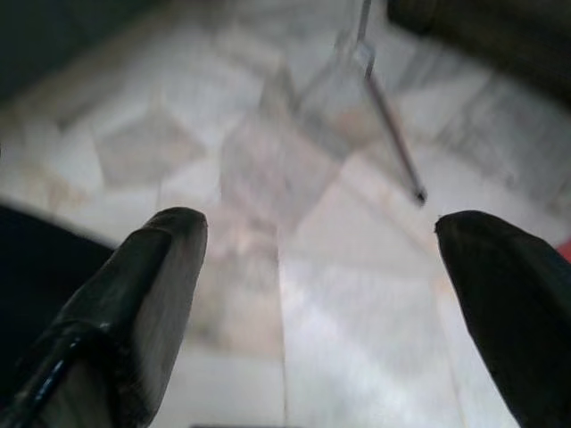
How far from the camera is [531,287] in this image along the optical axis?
65 mm

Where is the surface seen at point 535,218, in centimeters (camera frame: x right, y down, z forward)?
(56.5, 2.4, 80.9)

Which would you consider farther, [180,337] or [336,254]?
[336,254]

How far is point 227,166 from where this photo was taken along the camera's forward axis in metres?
0.976

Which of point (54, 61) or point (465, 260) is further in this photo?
point (54, 61)

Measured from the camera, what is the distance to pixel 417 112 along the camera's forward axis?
928 mm

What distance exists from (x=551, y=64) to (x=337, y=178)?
0.562 metres

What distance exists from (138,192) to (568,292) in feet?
3.420

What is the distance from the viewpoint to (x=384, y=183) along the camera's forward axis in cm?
86.9

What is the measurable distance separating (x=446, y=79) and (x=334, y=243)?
541mm

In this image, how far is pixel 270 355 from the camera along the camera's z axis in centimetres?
76.7

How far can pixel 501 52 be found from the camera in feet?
2.939

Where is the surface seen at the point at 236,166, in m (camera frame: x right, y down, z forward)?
(-0.133, -0.114, 0.970)

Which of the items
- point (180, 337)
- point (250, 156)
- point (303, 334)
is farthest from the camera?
point (250, 156)

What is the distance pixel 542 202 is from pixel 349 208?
43.6 cm

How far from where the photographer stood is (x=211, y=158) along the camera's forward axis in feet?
3.270

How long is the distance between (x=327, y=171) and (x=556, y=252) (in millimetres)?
850

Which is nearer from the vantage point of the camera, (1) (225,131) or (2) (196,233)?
(2) (196,233)

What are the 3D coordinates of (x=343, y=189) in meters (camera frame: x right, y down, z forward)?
(0.141, -0.047, 0.883)

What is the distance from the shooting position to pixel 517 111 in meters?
0.884

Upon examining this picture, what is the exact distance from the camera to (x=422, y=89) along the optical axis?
0.953m

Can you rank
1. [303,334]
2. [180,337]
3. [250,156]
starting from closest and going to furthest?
1. [180,337]
2. [303,334]
3. [250,156]

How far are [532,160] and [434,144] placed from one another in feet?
0.727
